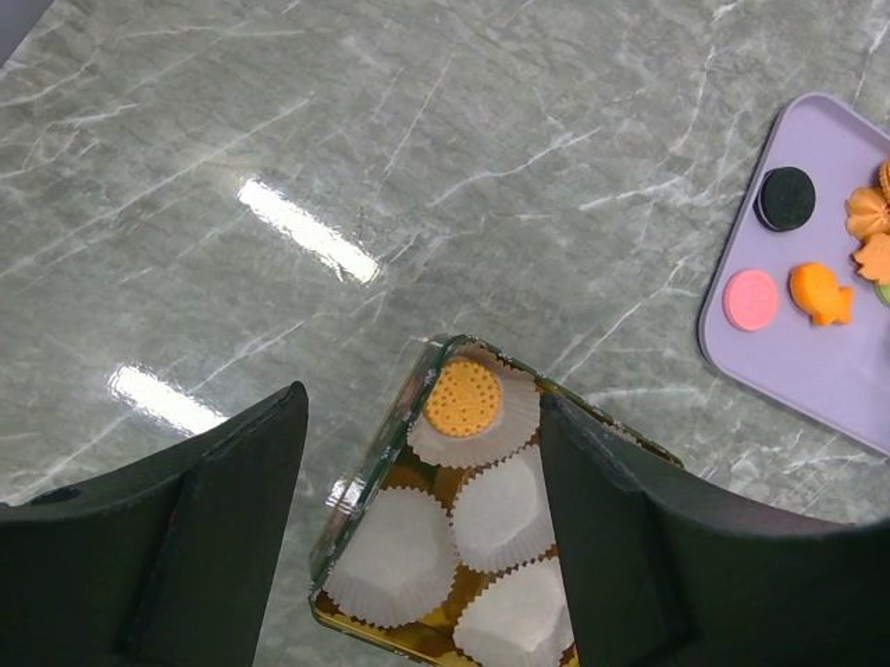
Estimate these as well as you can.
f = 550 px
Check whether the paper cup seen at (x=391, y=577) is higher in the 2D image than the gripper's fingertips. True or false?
False

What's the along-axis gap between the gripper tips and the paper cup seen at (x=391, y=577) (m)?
Approximately 0.013m

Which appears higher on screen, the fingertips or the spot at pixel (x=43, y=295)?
The spot at pixel (x=43, y=295)

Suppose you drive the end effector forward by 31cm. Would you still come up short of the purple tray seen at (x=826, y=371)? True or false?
False

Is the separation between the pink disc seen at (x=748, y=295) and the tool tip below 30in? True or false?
True

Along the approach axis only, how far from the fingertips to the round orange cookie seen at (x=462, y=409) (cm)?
Approximately 9.6cm

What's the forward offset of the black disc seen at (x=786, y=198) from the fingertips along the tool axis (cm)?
Approximately 24.6cm

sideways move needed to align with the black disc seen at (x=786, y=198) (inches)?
9.8in right

